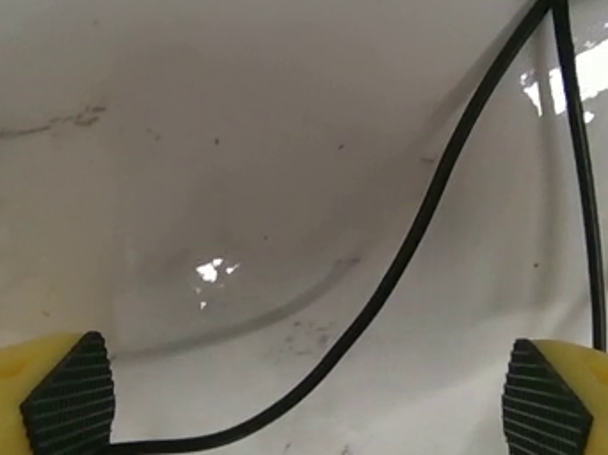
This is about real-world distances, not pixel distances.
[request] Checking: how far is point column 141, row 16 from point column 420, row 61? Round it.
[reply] 3 centimeters.
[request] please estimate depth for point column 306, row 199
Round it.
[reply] 9 centimeters.
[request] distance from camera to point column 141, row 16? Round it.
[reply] 8 centimeters.
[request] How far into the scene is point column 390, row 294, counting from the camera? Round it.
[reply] 10 centimeters.
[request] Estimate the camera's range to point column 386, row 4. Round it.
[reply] 8 centimeters.
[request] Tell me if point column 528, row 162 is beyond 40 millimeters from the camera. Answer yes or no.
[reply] Yes.
